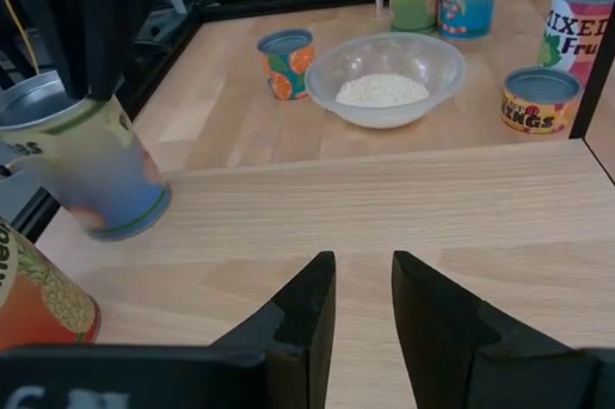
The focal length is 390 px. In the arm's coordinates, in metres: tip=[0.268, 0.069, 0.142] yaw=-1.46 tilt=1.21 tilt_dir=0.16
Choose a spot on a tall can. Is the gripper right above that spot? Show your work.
Tall can: at (13, 303)
Where the gripper would land: (378, 406)
Offset right in the picture ≈ -0.159 m
Offset up in the picture ≈ 0.029 m
Picture right, in the arm's axes = (cos(yaw), sin(yaw)) = (cos(-1.46), sin(-1.46)) = (0.111, -0.994)
Picture up, in the arm's axes = (-sin(yaw), cos(yaw)) = (0.994, 0.111)
Move = offset right × picture right + offset up × picture up = -0.159 × (0.111, -0.994) + 0.029 × (0.994, 0.111) = (0.011, 0.161) m
Target = tip + move = (0.268, 0.069) + (0.011, 0.161) = (0.279, 0.230) m
Length of the move = √(0.011² + 0.161²) = 0.161 m
Lined up (within 0.02 m)? 0.161 ≥ 0.02, so no
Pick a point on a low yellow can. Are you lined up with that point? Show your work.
Low yellow can: at (541, 88)
Where the gripper would land: (378, 406)
Offset right in the picture ≈ 0.176 m
Offset up in the picture ≈ 0.264 m
Picture right, in the arm's axes = (cos(yaw), sin(yaw)) = (cos(-1.46), sin(-1.46)) = (0.111, -0.994)
Picture up, in the arm's axes = (-sin(yaw), cos(yaw)) = (0.994, 0.111)
Move = offset right × picture right + offset up × picture up = 0.176 × (0.111, -0.994) + 0.264 × (0.994, 0.111) = (0.282, -0.146) m
Target = tip + move = (0.268, 0.069) + (0.282, -0.146) = (0.550, -0.077) m
Length of the move = √(0.282² + (-0.146)²) = 0.318 m
Lined up (within 0.02 m)? 0.318 ≥ 0.02, so no
